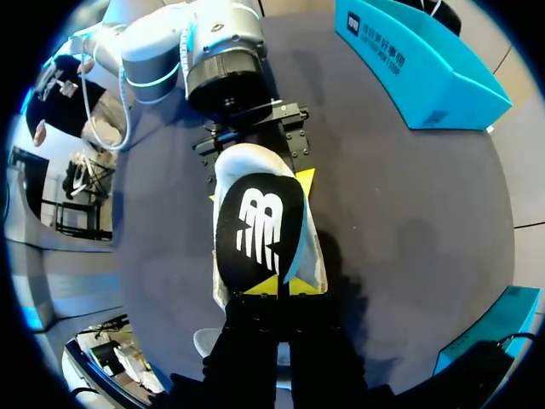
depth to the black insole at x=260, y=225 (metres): 0.108
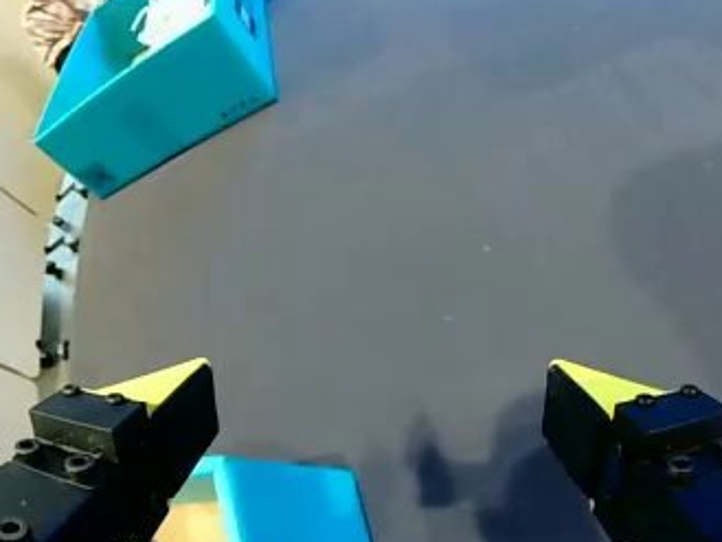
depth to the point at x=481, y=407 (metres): 0.301
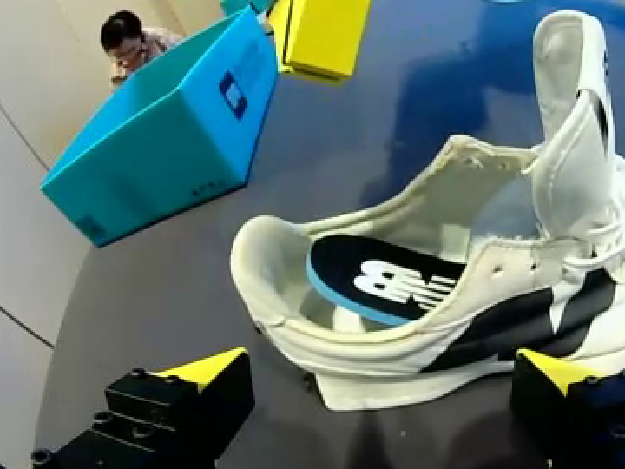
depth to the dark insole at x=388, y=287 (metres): 0.160
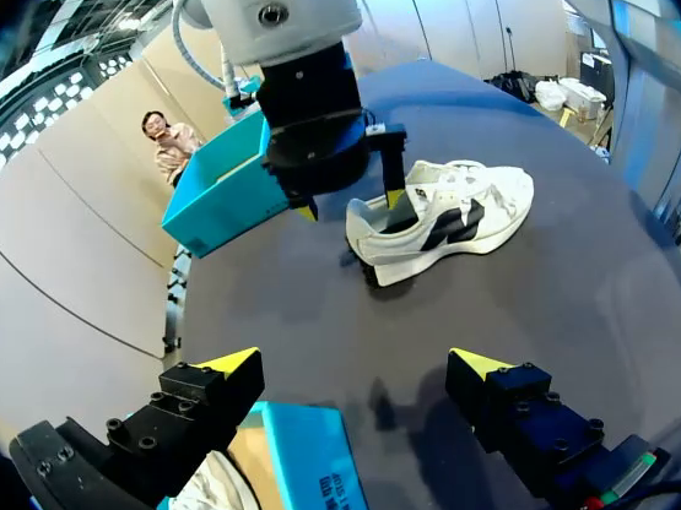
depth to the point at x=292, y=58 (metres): 0.126
